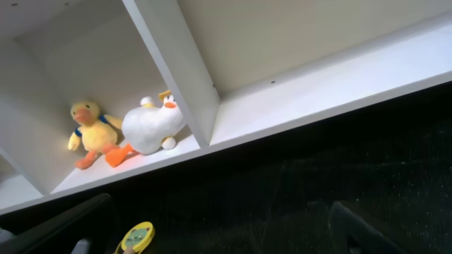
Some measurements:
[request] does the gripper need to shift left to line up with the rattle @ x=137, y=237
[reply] yes
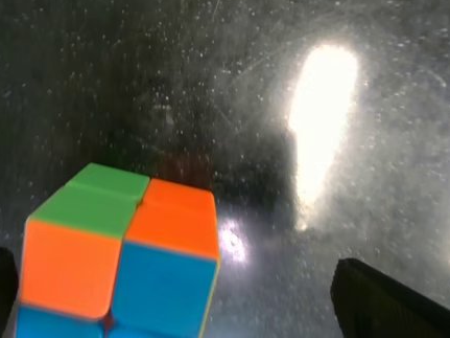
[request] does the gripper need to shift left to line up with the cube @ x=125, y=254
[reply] yes
